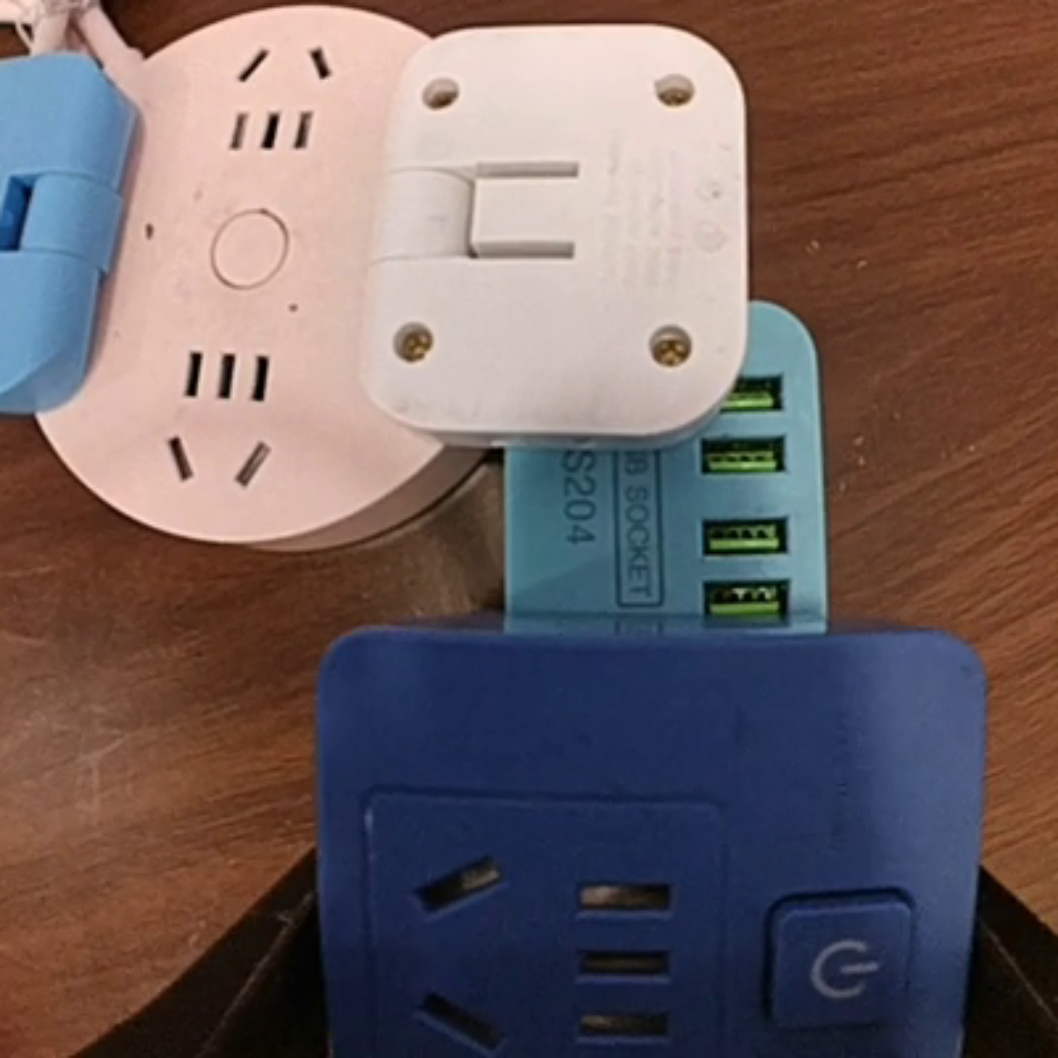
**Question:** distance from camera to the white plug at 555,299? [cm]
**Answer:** 12.3

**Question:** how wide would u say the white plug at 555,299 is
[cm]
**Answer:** 5.3

